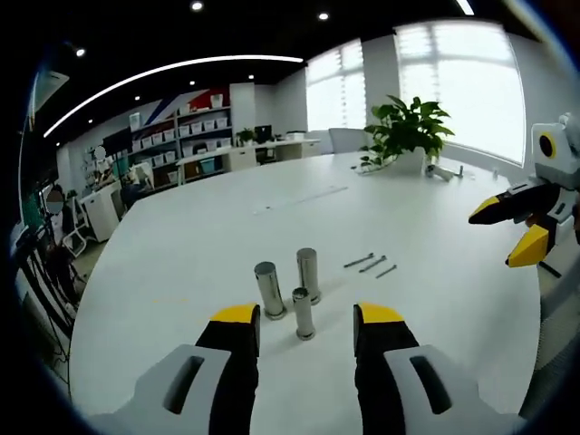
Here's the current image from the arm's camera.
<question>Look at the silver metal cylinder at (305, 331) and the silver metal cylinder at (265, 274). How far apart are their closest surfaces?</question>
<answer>approx. 2.5 centimetres</answer>
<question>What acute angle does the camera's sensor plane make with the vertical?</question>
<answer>approx. 25 degrees</answer>
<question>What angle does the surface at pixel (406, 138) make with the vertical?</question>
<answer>approx. 22 degrees</answer>
